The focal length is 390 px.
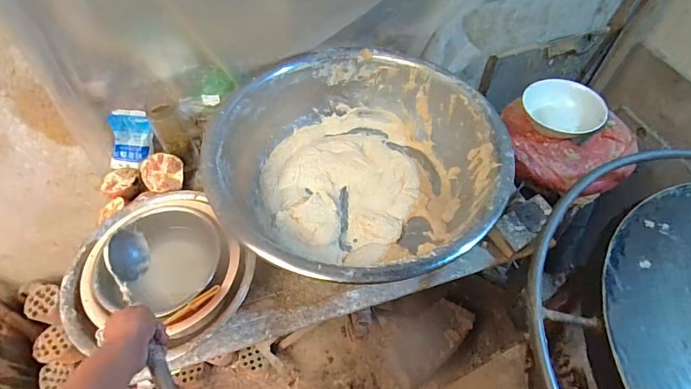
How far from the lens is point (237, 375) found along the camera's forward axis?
129.2cm

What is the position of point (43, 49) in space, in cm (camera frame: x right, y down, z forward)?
(-57.2, -27.4, 73.2)

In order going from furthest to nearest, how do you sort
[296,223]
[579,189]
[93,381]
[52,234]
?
[52,234] > [296,223] > [579,189] > [93,381]

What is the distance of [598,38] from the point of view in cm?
119.4

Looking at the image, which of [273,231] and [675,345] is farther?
[273,231]

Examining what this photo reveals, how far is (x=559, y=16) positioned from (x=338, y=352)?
4.057 feet

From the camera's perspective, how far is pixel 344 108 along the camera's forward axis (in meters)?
1.02

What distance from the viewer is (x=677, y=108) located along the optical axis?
1.11 meters

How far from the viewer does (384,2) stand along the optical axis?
0.93 m

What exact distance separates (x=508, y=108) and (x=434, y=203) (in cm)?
35.5

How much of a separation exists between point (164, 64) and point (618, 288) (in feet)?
3.17

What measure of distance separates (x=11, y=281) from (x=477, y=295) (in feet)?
5.04

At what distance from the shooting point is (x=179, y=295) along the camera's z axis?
78.3 cm

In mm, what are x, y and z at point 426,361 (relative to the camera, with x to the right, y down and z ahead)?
(260, 535, 1240)

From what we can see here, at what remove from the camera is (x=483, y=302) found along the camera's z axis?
4.525 feet

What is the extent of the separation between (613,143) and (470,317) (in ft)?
2.09

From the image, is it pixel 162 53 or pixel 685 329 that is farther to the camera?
pixel 162 53

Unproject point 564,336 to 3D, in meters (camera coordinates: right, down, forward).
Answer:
(0.387, 0.251, 0.685)

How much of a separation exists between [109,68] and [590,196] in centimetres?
114.0

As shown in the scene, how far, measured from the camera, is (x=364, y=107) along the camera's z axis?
3.367ft

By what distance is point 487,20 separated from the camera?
1.02m

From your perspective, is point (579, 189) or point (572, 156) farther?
point (572, 156)

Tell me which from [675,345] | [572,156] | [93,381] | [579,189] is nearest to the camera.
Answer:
[93,381]
